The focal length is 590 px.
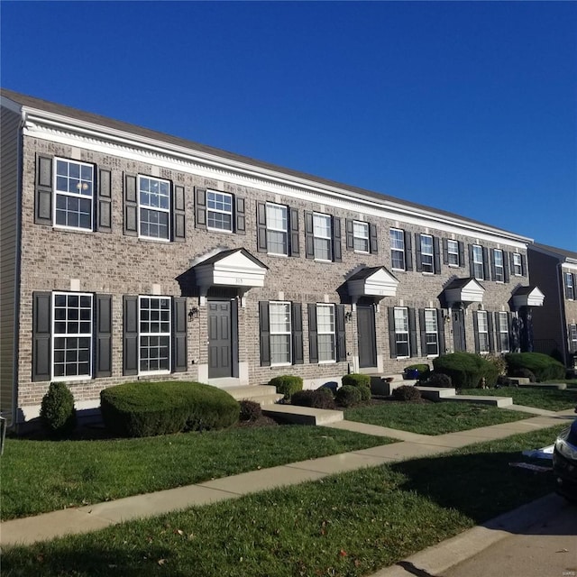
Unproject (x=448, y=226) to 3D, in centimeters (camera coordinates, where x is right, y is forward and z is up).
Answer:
(690, 2534, 266)

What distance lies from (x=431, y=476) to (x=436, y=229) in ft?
58.8

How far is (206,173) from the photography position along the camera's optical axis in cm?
1639

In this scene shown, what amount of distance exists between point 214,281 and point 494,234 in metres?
17.4

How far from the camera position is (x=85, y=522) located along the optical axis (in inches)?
236

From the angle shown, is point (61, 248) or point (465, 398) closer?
point (61, 248)

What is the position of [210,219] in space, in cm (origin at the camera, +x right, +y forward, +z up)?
(-219, 1650, 193)

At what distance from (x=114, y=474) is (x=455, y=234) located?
2086 cm

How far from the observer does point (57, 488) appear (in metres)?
7.15

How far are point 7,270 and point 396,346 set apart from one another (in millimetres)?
13633

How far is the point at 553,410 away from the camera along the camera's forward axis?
620 inches

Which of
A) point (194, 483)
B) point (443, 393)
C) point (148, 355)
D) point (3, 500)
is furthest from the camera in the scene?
point (443, 393)

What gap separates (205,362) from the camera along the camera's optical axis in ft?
51.6

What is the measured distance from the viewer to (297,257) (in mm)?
18656

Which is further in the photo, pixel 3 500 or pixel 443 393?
pixel 443 393

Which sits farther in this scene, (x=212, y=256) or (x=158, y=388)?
(x=212, y=256)

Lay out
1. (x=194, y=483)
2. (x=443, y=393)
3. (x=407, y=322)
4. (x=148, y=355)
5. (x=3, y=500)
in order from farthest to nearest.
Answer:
1. (x=407, y=322)
2. (x=443, y=393)
3. (x=148, y=355)
4. (x=194, y=483)
5. (x=3, y=500)

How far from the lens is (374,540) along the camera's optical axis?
546 cm

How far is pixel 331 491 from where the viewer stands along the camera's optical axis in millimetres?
7098

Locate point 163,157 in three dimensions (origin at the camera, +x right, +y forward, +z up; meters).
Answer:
(-3.28, 15.45, 3.45)

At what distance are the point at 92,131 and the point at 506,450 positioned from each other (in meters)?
11.2

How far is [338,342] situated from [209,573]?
49.4 ft

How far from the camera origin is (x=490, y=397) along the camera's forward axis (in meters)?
16.8
